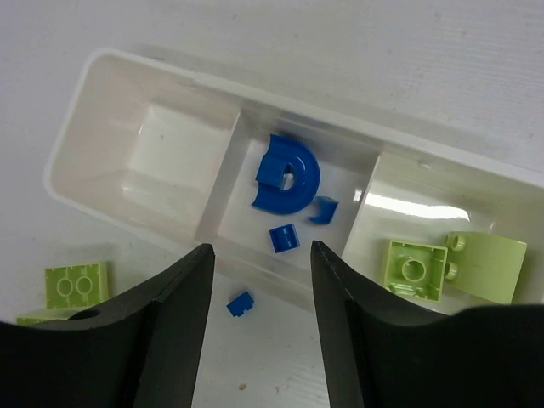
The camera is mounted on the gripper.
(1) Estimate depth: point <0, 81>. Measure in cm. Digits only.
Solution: 29.3
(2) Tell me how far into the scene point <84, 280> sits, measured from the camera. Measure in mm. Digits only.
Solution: 239
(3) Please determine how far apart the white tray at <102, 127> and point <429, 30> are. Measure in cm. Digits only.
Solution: 23.1
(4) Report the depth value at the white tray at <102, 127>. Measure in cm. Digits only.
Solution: 22.6
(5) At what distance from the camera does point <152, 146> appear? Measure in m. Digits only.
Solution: 0.256
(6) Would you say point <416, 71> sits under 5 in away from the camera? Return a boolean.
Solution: false
